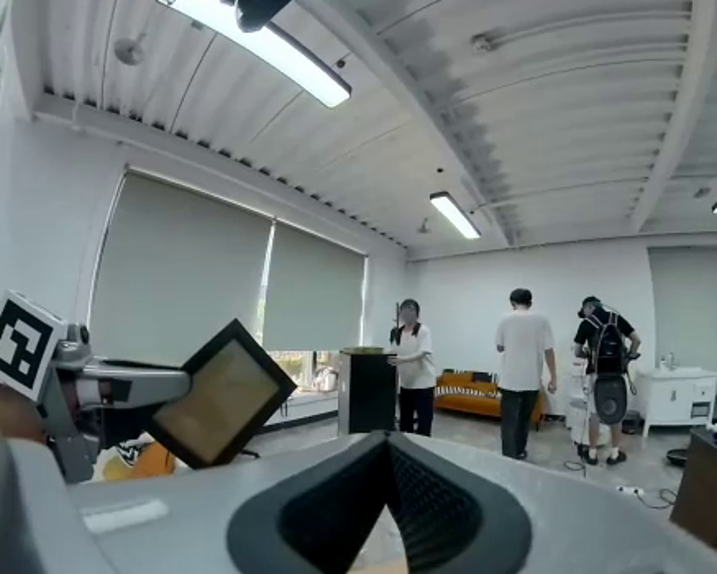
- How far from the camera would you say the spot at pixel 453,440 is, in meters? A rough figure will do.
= 2.3
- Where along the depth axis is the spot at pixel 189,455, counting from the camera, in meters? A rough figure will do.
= 0.2
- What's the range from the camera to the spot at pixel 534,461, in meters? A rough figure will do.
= 1.6
